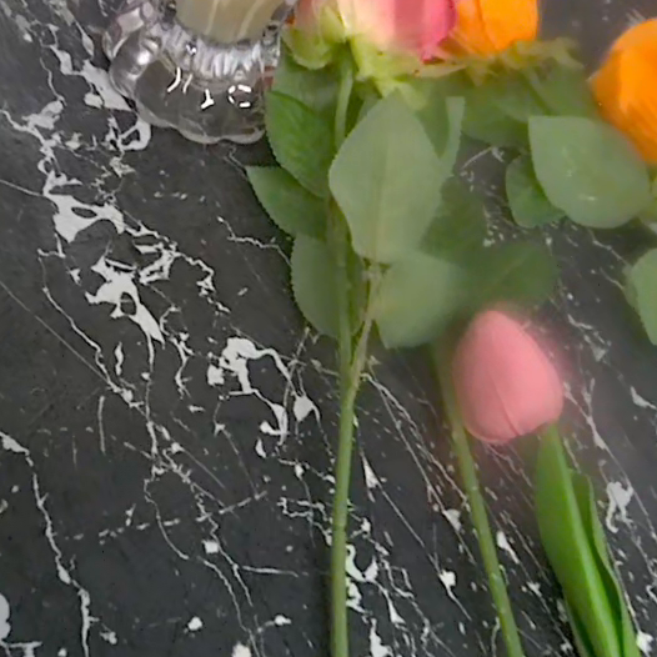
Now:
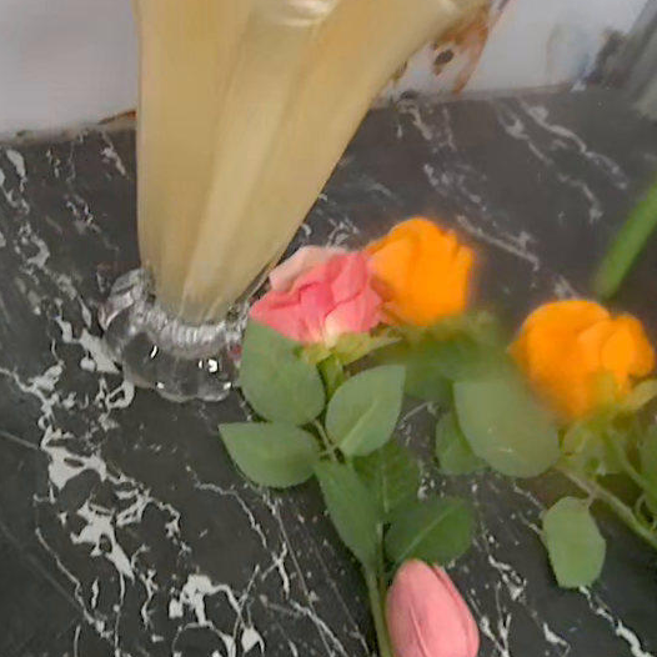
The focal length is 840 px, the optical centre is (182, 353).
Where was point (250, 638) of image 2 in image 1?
[303, 407]
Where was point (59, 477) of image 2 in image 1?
[67, 229]
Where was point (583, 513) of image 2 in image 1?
out of view
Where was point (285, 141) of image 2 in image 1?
out of view
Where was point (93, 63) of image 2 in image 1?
out of view
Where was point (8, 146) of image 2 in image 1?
out of view
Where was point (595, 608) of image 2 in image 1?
out of view
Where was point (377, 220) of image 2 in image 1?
out of view
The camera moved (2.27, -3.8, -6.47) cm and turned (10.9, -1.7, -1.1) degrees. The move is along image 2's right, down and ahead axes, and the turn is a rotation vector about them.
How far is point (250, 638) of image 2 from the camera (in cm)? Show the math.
Same point in image 1: (303, 407)
Lens distortion: small, but non-square pixels can throw off triangulation
Depth by eye ≈ 36.2 cm
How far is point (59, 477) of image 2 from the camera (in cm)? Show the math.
Same point in image 1: (67, 229)
Lens distortion: small, but non-square pixels can throw off triangulation
Depth by eye ≈ 39.5 cm
